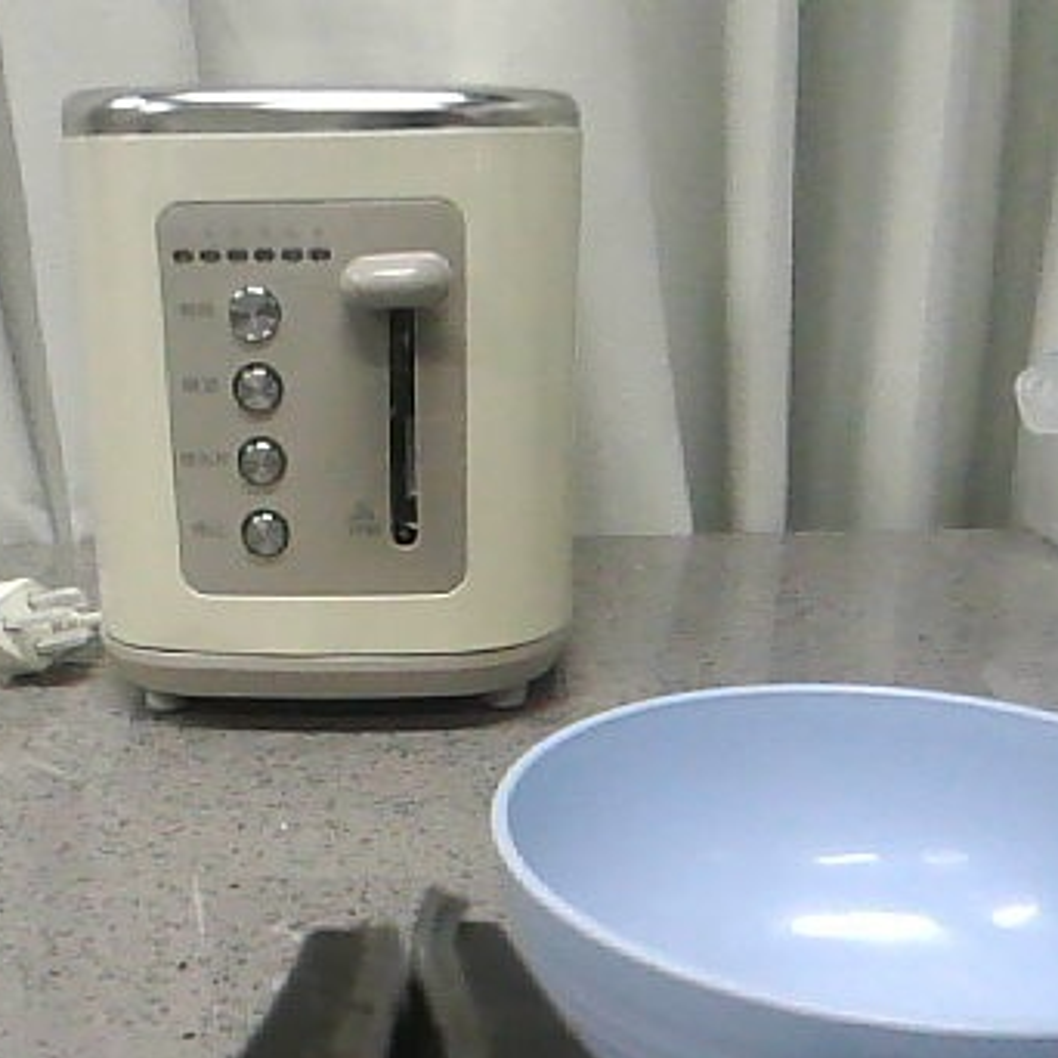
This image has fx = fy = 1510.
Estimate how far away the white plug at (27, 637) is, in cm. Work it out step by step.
Physical size ~ 3.2 cm
Opposite edges: (27, 580), (27, 672)
Size in the image = 672 - 580 = 92 px
Distance = focal length * physical size / size in the image = 1510 * 3.2 / 92 = 52.5 cm
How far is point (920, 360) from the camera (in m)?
0.677
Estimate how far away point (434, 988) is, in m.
0.106
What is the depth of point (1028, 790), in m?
0.304
